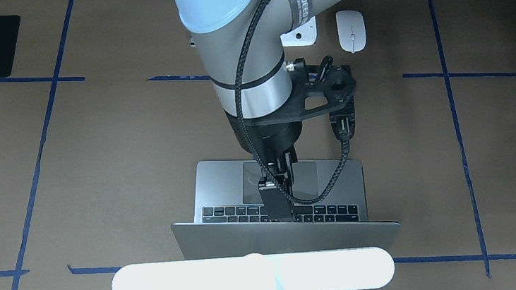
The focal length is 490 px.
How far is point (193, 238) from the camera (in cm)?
66.0
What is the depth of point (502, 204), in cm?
90.6
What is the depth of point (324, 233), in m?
0.656
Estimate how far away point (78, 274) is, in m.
0.816
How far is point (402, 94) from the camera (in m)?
0.998
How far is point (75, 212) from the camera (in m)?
0.859
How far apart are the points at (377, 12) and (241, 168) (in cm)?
49.3
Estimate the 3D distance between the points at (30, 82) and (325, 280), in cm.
80.3
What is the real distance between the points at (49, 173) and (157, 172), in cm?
19.3
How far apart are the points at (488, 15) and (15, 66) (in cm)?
101.4
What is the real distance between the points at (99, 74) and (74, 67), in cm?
5.5
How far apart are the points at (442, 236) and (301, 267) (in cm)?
47.5
